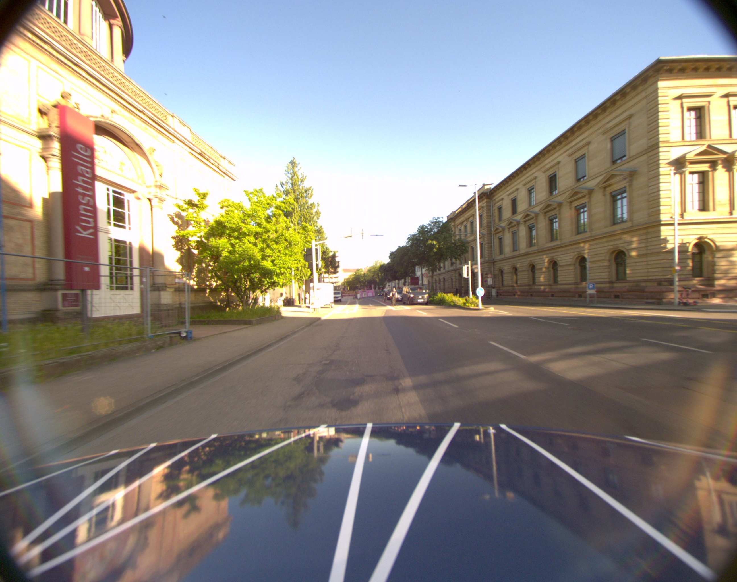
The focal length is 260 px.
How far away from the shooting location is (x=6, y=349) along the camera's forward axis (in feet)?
15.8

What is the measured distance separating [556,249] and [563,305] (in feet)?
26.1

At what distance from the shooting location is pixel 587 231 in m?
24.2

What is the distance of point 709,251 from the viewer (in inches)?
703

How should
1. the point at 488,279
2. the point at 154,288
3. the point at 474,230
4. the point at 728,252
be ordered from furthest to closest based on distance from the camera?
the point at 474,230
the point at 488,279
the point at 728,252
the point at 154,288

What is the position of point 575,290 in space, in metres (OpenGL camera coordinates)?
(19.70, 0.28, -24.86)

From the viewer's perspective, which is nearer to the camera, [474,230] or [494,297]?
[494,297]

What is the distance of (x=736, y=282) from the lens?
17561 millimetres

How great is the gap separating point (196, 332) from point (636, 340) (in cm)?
1509

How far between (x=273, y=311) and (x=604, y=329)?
15.1m

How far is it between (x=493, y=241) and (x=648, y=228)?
21.8 meters

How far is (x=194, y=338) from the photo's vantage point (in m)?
9.31

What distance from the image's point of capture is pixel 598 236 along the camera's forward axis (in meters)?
22.1

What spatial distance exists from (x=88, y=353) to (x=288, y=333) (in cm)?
573

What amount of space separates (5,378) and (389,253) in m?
51.8

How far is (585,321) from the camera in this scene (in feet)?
37.8

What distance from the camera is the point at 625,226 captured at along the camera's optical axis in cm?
2020

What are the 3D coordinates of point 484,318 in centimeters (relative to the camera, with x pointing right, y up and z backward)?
(593, -129, -1340)

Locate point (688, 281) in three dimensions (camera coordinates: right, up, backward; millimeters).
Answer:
(21782, 869, -17693)

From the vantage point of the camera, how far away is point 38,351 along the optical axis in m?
4.81

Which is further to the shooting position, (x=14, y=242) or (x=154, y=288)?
(x=154, y=288)

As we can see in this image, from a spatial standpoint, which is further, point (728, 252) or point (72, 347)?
point (728, 252)

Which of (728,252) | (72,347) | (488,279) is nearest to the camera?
(72,347)
